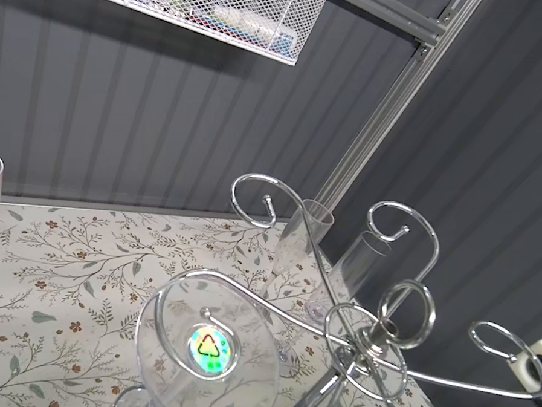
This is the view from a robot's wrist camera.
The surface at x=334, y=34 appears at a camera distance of 79.3 cm.
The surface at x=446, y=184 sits 88.2 cm from the camera.
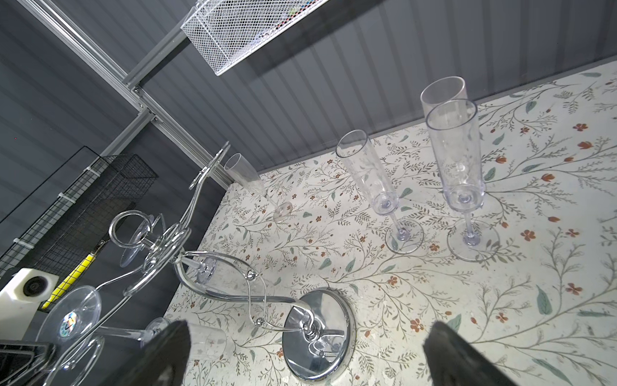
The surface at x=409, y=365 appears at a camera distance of 34.7 cm.
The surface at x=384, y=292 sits 42.8 cm from the camera.
